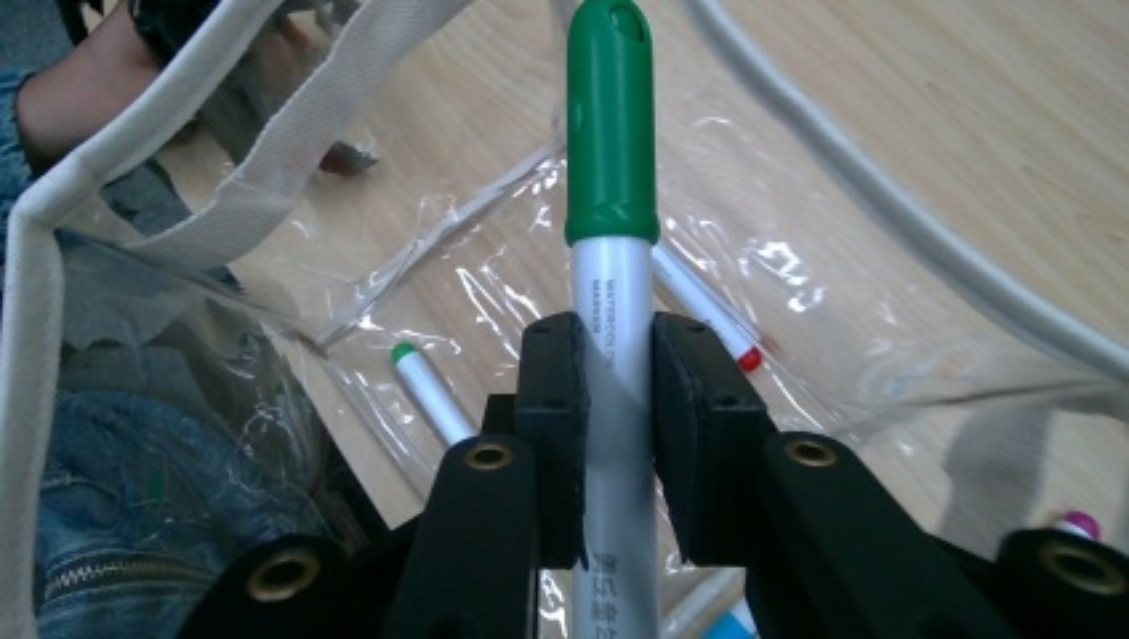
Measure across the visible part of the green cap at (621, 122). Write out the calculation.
Physical span: about 1.7 cm
Edges: (568, 122), (653, 122)
Apparent span = 653 - 568 = 85 px
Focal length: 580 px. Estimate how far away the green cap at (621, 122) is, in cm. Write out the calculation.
Distance from the camera = focal length * physical span / apparent span = 580 * 1.7 / 85 = 11.6 cm
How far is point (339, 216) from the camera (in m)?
0.355
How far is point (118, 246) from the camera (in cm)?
15.4
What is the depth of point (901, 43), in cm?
37.0
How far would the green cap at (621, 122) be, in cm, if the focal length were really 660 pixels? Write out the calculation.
Distance from the camera = focal length * physical span / apparent span = 660 * 1.7 / 85 = 13.2 cm
